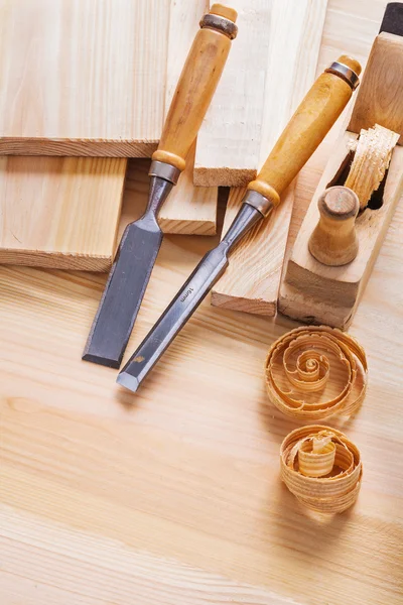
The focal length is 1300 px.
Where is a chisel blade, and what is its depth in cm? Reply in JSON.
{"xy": [185, 303], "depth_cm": 86.8}
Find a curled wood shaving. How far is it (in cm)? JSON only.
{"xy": [316, 373], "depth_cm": 87.3}
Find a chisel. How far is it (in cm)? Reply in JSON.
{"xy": [253, 207], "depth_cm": 88.1}
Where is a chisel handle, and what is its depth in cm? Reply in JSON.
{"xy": [196, 85], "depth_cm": 88.7}
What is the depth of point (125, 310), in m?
0.876
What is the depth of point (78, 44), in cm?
94.0
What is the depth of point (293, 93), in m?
0.940
